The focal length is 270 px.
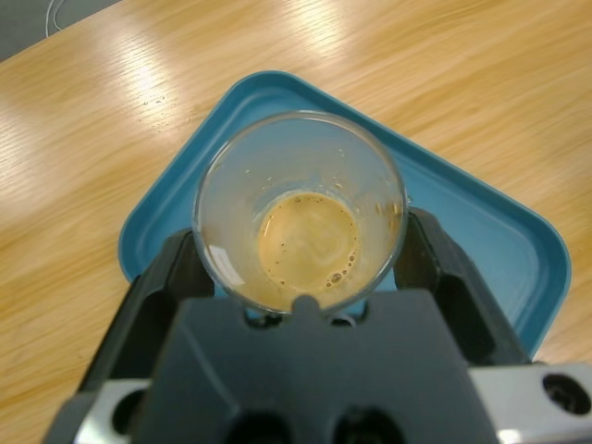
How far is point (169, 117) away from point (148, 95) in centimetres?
2.5

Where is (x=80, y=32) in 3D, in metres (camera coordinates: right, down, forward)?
(-0.180, -0.168, 0.214)

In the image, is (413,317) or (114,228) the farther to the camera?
(114,228)

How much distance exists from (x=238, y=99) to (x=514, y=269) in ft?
0.675

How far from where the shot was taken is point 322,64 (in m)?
0.196

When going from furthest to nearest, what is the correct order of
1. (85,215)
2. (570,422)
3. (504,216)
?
(85,215), (504,216), (570,422)

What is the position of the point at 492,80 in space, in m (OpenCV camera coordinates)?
(0.130, -0.109, 0.185)

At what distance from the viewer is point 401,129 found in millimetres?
184

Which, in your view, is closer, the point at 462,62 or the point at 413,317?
the point at 413,317

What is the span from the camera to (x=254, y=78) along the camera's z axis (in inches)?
7.24

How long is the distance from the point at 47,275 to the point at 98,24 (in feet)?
0.657

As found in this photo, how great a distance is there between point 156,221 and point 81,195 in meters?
0.062

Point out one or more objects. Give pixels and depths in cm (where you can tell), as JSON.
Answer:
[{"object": "clear glass tumbler", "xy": [301, 211]}, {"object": "blue tray", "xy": [472, 217], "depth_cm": 16.9}]

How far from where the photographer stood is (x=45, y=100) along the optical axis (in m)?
0.206

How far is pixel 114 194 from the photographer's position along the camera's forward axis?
0.189 metres

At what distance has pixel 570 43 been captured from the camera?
0.187 metres

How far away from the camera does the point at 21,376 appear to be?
0.172 meters

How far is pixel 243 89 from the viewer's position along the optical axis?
0.186m
